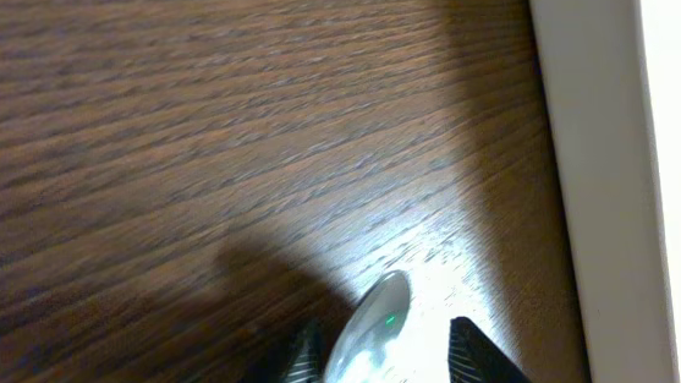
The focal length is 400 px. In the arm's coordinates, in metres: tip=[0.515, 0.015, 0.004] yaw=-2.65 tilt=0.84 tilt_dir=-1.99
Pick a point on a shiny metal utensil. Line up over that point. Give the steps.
Shiny metal utensil: pixel (373, 329)
Going straight down, the gripper lands at: (362, 330)
Error right in the picture: about 0.005 m
Error up in the picture: about -0.001 m
Picture right, in the arm's axes = (cos(yaw), sin(yaw)) = (cos(-2.65), sin(-2.65)) = (-0.882, -0.472)
Picture up, in the arm's axes = (-sin(yaw), cos(yaw)) = (0.472, -0.882)
Move = error right * picture right + error up * picture up = 0.005 * (-0.882, -0.472) + (-0.001) * (0.472, -0.882) = (-0.005, -0.001) m
Target = tip + move = (0.515, 0.015) + (-0.005, -0.001) = (0.510, 0.014) m
Distance to move = sqrt((-0.005)^2 + (-0.001)^2) = 0.005 m
Lined up before moving (within 0.02 m)? 0.005 < 0.02, so yes
